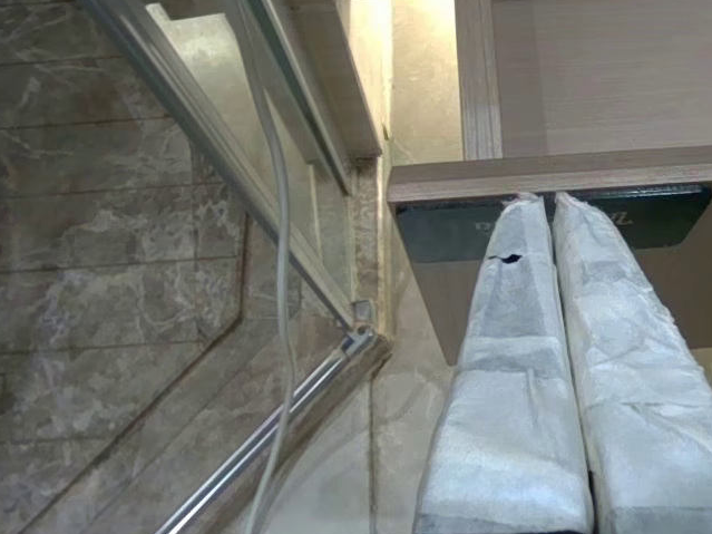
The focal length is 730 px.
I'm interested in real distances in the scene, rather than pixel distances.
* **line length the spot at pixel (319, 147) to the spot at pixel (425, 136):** 18.7 cm
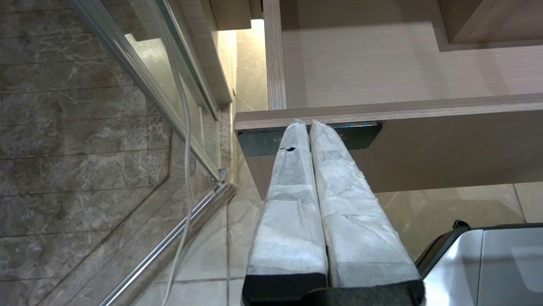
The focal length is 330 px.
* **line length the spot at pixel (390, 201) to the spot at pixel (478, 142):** 39.8 cm
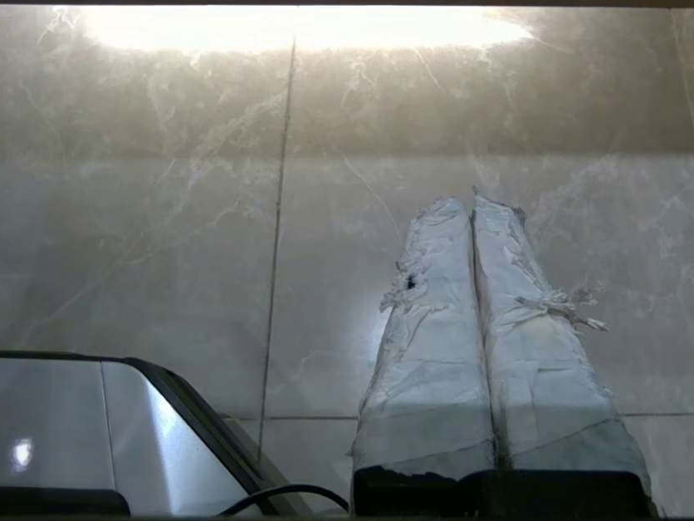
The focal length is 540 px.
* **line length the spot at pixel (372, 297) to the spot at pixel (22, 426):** 37.3 cm
